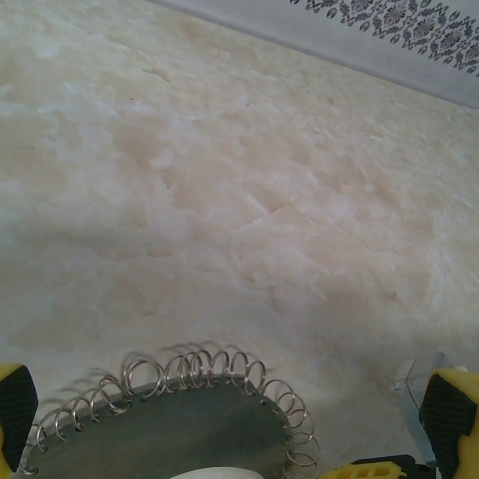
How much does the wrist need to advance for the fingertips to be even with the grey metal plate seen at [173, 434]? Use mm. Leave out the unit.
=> 90
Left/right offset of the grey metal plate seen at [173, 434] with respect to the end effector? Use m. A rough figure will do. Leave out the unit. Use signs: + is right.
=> -0.03
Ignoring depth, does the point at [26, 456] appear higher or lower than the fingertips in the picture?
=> lower
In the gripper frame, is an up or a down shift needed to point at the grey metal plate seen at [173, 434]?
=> down
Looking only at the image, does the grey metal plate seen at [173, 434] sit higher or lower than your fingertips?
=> lower
